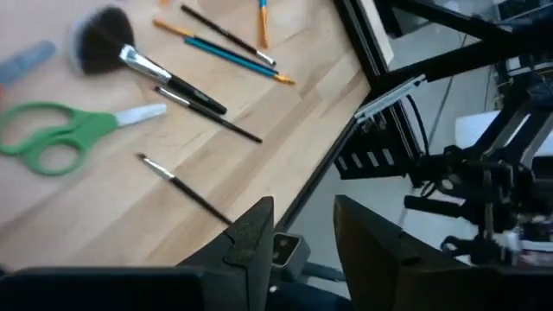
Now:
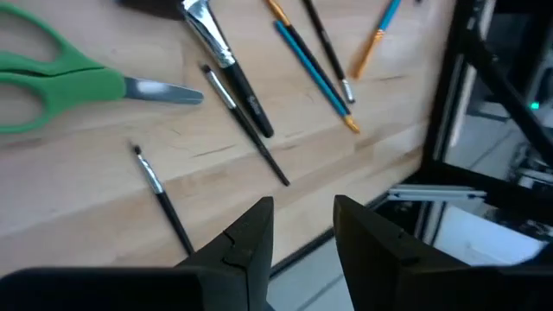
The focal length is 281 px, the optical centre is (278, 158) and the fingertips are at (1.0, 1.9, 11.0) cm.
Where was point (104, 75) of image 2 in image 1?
[101, 118]
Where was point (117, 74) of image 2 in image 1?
[107, 115]
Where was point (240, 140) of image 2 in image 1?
[207, 124]
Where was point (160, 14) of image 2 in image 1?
[113, 69]
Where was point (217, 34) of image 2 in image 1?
[152, 65]
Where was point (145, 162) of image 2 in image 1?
[153, 162]
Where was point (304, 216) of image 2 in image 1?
[291, 161]
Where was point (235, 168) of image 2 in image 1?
[215, 144]
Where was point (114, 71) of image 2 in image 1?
[104, 113]
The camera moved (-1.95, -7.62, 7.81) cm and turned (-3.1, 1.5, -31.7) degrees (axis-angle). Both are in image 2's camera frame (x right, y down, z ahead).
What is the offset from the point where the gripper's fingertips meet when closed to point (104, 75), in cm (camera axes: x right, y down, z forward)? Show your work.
Same point in image 1: (101, 118)
Lens distortion: small
With the camera's turn undone = (101, 118) rotated by (3.1, -1.5, 31.7) degrees = (141, 10)
Shift in y = 10 − 75 = -65 px
Pixels from centre = 10 − 158 = -148 px
Depth = (focal length × move down − pixels from centre × move ahead) / shift = (281 × (-7.62) − (-148) × 7.81) / (-65) = (-2141.22 − (-1155.88)) / (-65) = -985.34 / (-65) = 15.2 cm
Right of the camera ≈ -9.6 cm
Down from the camera ≈ -4.5 cm
From the fingertips = (right, down, depth) − fingertips = (-9.6, -4.5, 15.2) − (1.0, 1.9, 11.0) = (-10.6, -6.4, 4.2) cm
Between the fingers? no
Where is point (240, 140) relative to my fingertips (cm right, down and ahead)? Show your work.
Same point in image 1: (207, 124)
Lens distortion: small
With the camera's turn undone = (207, 124) rotated by (3.1, -1.5, 31.7) degrees = (232, 74)
Shift in y = 74 − 140 = -66 px
Pixels from centre = 74 − 158 = -84 px
Depth = (focal length × move down − pixels from centre × move ahead) / shift = (281 × (-7.62) − (-84) × 7.81) / (-66) = (-2141.22 − (-656.04)) / (-66) = -1485.18 / (-66) = 22.5 cm
Right of the camera = (x − centre x) × depth / focal length = (240 − 278) × 22.5 / 281 = -3.0 cm
Down from the camera = (y − centre y) × depth / focal length = (140 − 158) × 22.5 / 281 = -1.4 cm
From the fingertips = (right, down, depth) − fingertips = (-3.0, -1.4, 22.5) − (1.0, 1.9, 11.0) = (-4.0, -3.3, 11.5) cm
Between the fingers? no
